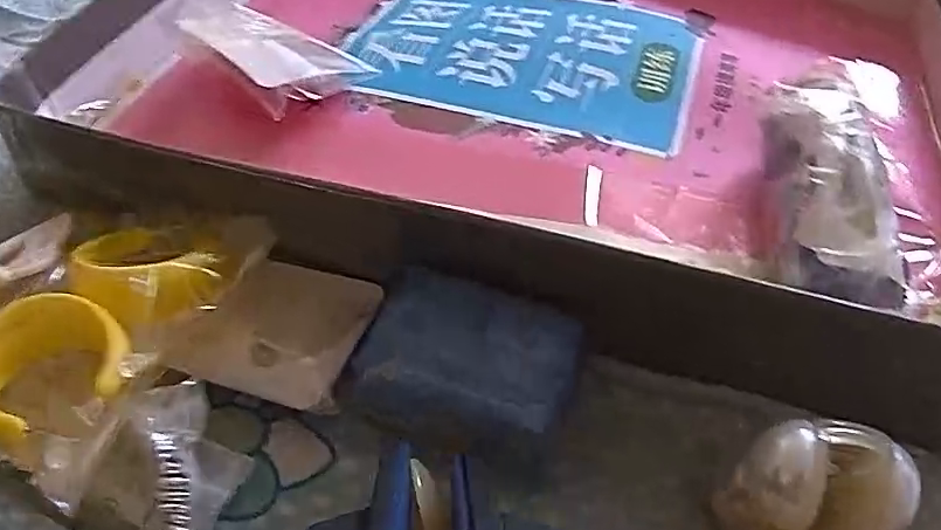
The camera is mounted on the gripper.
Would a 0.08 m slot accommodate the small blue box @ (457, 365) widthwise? yep
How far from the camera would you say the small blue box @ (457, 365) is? 14.0 cm
